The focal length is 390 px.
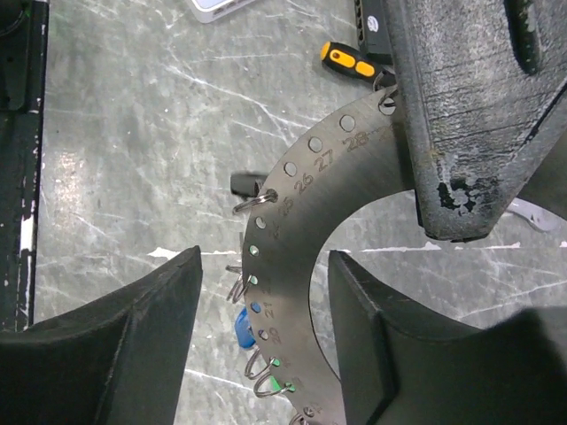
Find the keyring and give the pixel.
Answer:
(323, 196)

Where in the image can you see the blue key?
(243,327)

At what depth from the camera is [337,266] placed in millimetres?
127

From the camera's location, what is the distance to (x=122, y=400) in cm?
7.6

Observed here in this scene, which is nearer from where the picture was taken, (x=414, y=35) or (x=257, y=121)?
(x=414, y=35)

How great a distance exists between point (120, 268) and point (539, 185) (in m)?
0.366

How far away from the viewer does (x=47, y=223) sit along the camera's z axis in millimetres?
366

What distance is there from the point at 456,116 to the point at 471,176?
0.012m

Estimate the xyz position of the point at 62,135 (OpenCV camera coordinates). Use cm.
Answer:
(-22.0, -7.7, 37.7)

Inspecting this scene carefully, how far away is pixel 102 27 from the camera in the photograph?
0.396 m

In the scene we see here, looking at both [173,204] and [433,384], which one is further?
[173,204]

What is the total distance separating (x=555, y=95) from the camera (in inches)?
2.79

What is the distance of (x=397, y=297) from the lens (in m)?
0.095

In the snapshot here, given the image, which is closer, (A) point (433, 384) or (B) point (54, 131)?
(A) point (433, 384)

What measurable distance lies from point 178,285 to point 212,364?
30.3 cm

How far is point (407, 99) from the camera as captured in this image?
7.9 centimetres

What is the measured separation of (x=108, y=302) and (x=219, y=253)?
0.308 metres

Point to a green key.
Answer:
(275,384)

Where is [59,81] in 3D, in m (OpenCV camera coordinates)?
(-0.226, -0.132, 0.382)

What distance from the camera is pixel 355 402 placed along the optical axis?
0.329 ft
